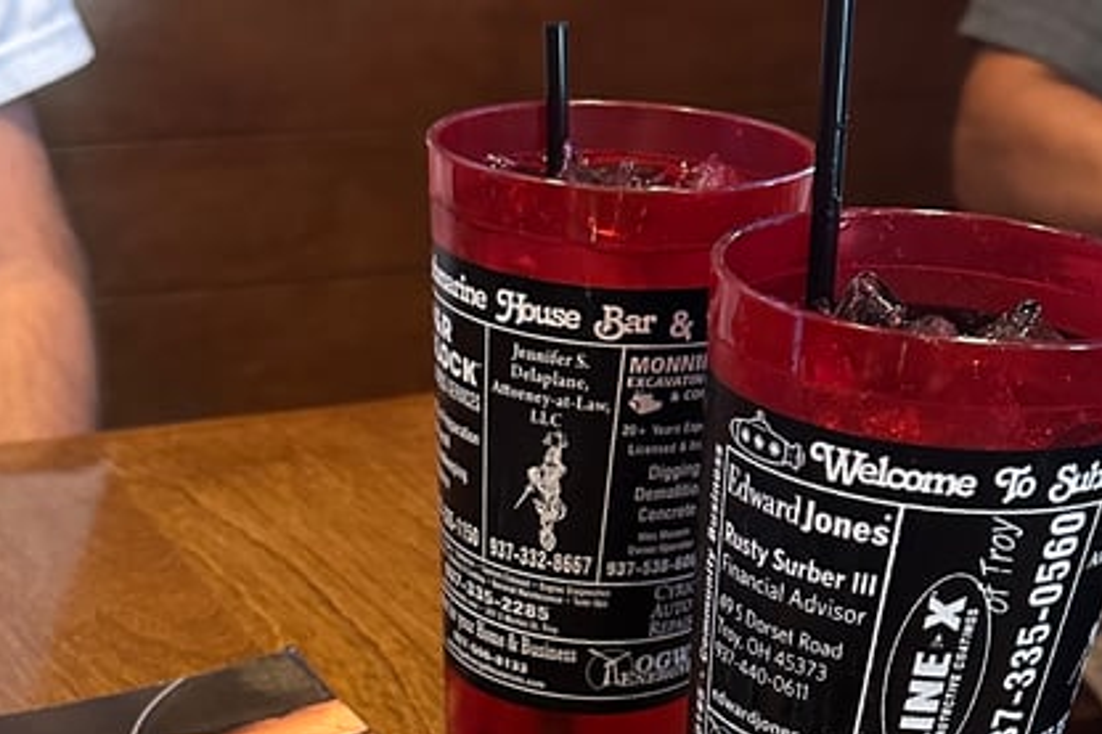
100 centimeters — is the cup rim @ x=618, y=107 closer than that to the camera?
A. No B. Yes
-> B.
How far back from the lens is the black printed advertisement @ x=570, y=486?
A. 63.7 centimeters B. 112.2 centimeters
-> A.
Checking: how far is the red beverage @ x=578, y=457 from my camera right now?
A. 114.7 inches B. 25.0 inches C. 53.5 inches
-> B.
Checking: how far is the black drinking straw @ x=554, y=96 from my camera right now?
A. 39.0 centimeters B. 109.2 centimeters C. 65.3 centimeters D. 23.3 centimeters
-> C.
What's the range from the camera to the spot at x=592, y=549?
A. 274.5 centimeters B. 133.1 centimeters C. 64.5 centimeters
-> C.
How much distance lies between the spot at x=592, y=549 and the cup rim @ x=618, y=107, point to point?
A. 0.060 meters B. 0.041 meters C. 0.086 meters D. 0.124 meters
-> D.
